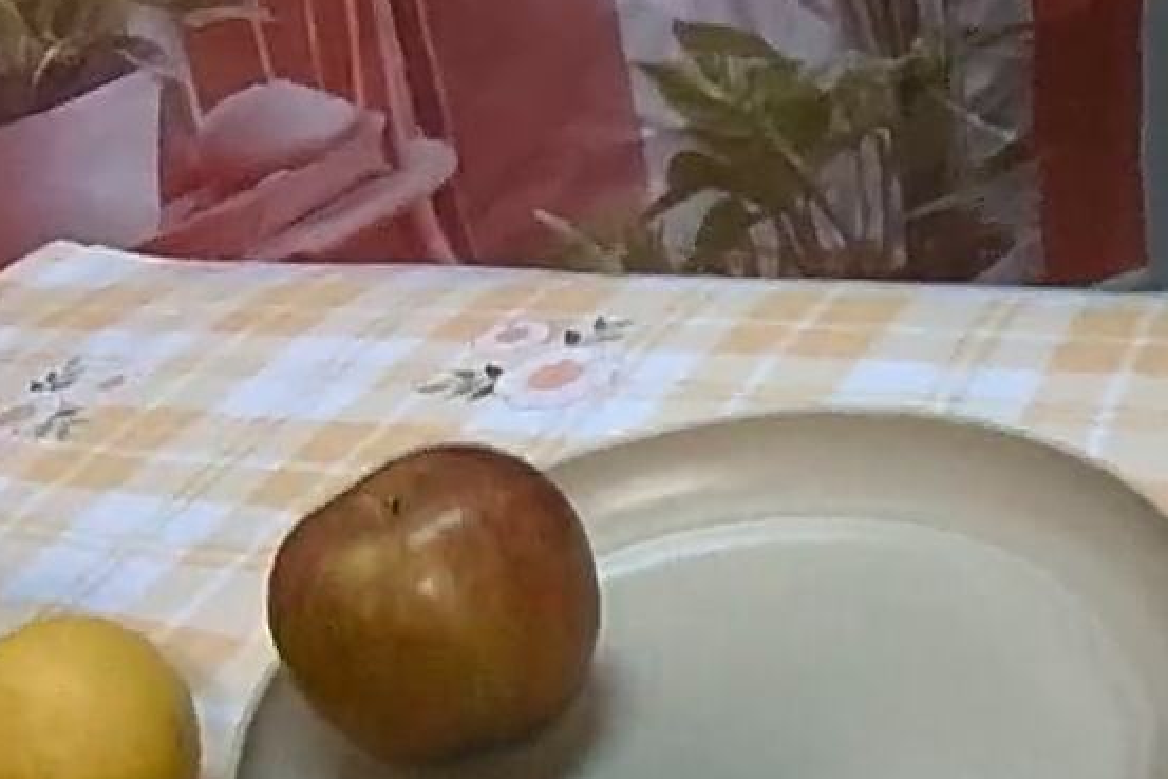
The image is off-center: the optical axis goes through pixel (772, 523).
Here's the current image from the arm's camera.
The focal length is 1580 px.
- Give the lemon's coordinates in the camera frame, in centimetres, with axes x right, y down, z forward.
= (-12.7, 3.5, 29.0)
- Using a camera-centered coordinate system with x right, y down, z forward, where is the red apple, in centimetres?
= (-5.4, 0.9, 29.4)
